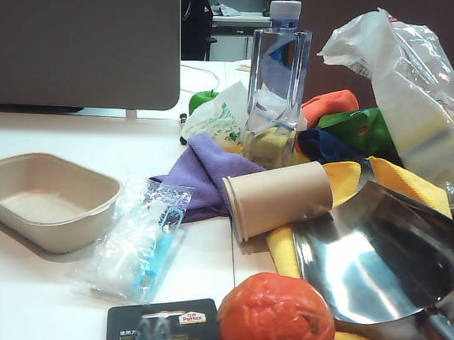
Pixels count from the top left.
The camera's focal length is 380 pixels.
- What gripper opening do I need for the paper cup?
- Looks like 56 mm.
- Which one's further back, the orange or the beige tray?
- The beige tray is farther.
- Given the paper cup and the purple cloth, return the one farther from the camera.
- I think the purple cloth.
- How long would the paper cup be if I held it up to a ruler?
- It measures roughly 99 mm.
